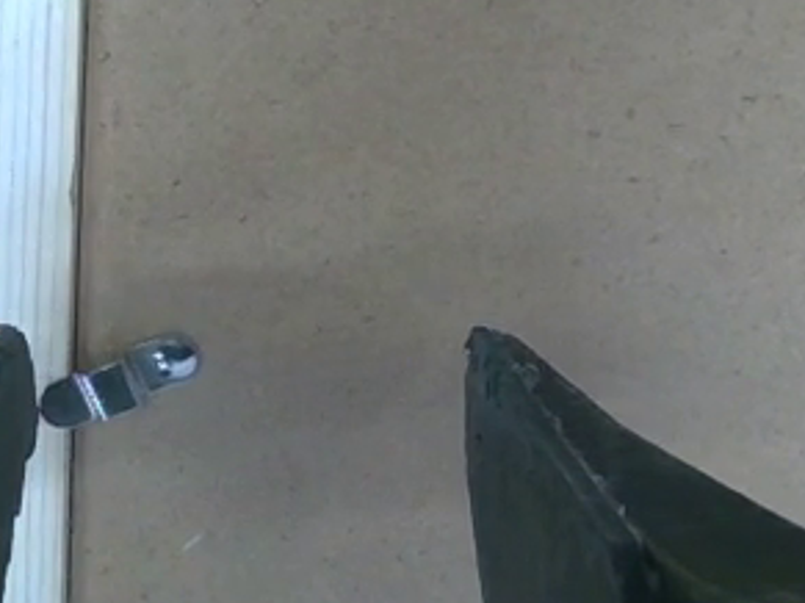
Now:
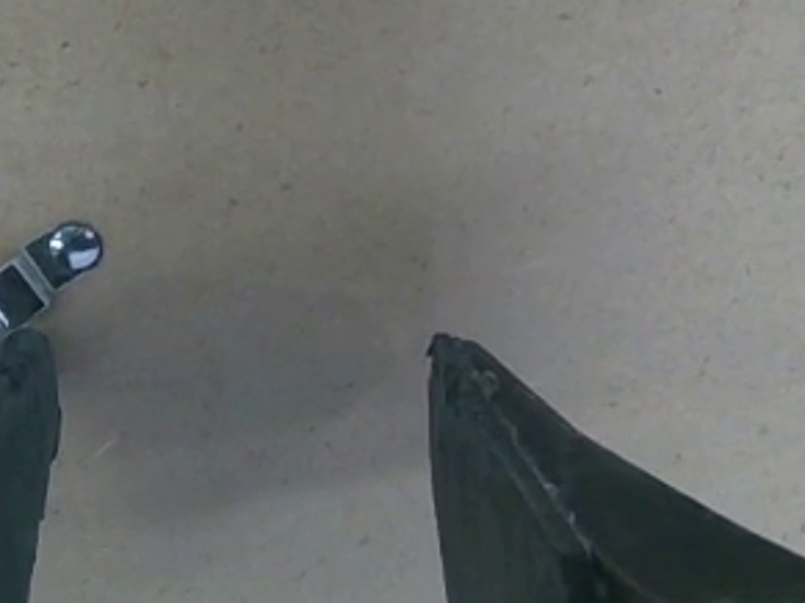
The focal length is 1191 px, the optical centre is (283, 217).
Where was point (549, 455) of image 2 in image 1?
on the gripper
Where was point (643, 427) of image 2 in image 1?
hidden
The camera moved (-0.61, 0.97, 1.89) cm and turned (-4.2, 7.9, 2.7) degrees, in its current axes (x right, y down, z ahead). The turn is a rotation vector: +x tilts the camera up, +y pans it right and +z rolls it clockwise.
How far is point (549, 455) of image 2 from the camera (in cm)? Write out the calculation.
In image 1: it moves with the camera, so can't triangulate
Estimated depth ≈ 10.1 cm
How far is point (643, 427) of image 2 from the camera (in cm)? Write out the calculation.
In image 1: hidden, so can't triangulate
Estimated depth ≈ 17.6 cm
